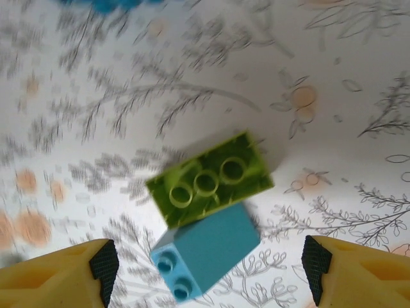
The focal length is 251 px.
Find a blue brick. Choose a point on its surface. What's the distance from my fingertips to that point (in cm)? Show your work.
Where the fingertips would meet: pixel (209, 249), depth ~ 9.3 cm
Blue brick: pixel (205, 253), depth ~ 13.0 cm
Forward = object depth - fingertip depth = 13.0 - 9.3 = 3.7 cm
Right of the fingertips ~ -0.2 cm
Down from the fingertips ~ 1.6 cm
Distance = sqrt(forward**2 + right**2 + down**2) = sqrt(3.7**2 + (-0.2)**2 + 1.6**2) = 4.0 cm
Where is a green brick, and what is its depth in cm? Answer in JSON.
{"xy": [208, 180], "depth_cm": 13.4}
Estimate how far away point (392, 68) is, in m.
0.124
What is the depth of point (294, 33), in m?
0.130
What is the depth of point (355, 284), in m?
0.063
